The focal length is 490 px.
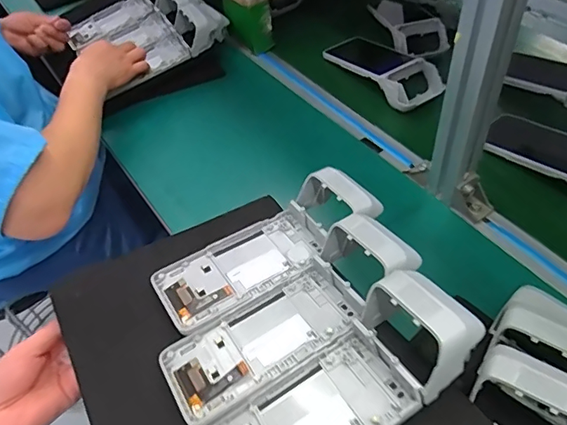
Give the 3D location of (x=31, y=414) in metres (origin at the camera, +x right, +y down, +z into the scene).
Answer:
(-0.223, 0.179, 0.434)

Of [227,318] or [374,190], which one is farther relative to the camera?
[374,190]

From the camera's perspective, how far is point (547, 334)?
407 millimetres

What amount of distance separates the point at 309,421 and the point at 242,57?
0.601 m

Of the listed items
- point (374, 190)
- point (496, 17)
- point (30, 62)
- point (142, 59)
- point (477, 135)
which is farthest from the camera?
point (30, 62)

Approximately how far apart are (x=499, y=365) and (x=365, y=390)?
11.0 centimetres

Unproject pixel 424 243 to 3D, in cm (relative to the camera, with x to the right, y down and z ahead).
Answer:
(17.1, 3.7, 59.7)

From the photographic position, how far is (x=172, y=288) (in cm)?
46.2

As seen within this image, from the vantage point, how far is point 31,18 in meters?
0.765

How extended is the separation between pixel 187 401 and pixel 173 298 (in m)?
0.103

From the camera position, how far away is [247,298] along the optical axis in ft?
1.454

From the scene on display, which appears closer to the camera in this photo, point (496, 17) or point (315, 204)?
point (496, 17)

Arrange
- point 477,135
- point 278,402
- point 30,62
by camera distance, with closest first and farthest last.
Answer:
point 278,402, point 477,135, point 30,62

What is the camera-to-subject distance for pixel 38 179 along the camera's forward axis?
0.560 metres

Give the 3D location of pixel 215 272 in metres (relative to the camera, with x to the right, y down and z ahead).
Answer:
(-0.066, 0.058, 0.471)

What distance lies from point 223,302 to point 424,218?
289 mm

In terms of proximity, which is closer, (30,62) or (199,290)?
(199,290)

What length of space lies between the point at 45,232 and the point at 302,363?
15.44 inches

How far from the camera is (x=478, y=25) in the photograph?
43.1cm

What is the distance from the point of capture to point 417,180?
0.650 metres

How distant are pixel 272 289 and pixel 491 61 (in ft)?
0.960

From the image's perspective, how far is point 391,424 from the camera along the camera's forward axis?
1.086 feet

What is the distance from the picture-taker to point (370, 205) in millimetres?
465
